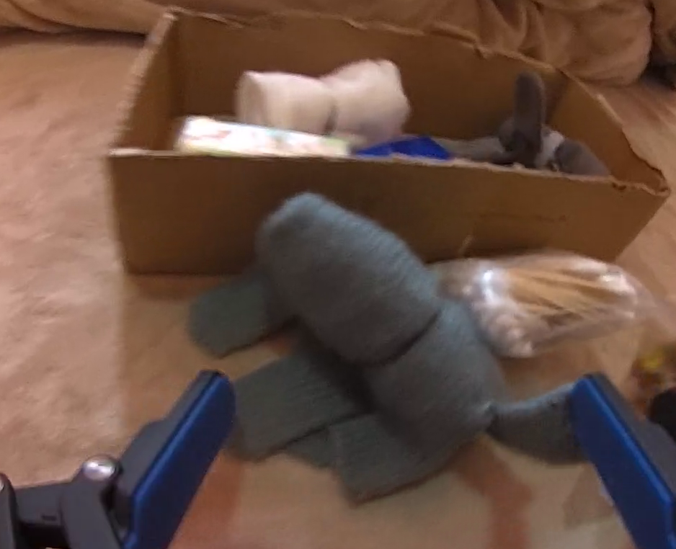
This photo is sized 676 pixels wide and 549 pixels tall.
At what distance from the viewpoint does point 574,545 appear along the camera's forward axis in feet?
0.44

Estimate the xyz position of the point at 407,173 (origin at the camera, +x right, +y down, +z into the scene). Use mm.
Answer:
(22, -33, 141)

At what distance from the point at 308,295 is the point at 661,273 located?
242 millimetres

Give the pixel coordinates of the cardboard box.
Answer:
(379, 211)

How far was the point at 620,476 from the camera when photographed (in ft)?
0.24

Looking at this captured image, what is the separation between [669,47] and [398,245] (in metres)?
0.62

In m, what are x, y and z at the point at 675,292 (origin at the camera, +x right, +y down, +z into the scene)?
(0.215, 0.014, 0.224)

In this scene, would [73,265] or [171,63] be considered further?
[171,63]

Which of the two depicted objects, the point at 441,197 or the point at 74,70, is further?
the point at 74,70

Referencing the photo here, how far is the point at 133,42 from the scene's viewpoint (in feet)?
1.01

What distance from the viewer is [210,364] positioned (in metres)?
0.16

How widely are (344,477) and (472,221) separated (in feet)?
0.35

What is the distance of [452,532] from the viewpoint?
0.446 feet

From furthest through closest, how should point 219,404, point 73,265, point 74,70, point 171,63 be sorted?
point 74,70 > point 171,63 > point 73,265 > point 219,404

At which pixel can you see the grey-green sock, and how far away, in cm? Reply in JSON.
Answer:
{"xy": [397, 326], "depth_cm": 12.6}

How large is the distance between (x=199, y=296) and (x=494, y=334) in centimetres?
11.2

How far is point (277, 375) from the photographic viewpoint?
6.00 inches

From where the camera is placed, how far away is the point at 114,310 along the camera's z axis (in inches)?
6.34

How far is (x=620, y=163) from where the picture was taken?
8.20 inches
